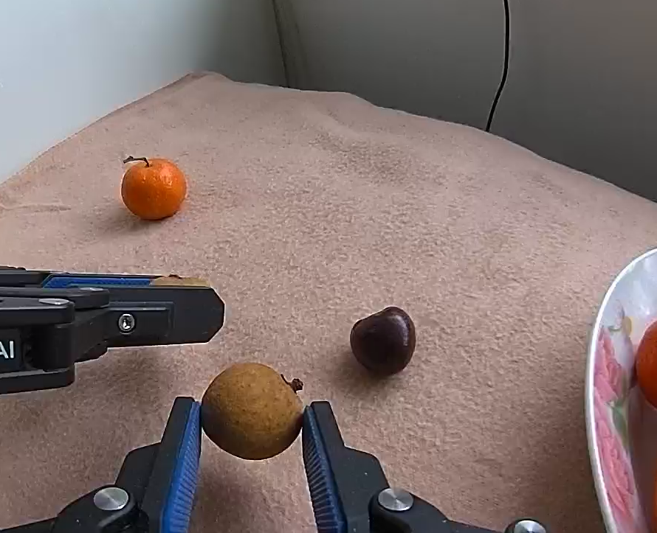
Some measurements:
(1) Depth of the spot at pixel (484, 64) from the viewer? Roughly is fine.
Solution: 38cm
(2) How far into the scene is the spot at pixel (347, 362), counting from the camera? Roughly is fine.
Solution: 17cm
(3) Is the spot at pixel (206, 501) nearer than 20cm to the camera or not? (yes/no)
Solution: yes
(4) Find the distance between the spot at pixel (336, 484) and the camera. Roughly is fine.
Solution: 8cm
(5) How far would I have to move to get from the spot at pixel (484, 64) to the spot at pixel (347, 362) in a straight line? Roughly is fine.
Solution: 34cm
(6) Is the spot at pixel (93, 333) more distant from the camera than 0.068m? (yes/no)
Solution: yes
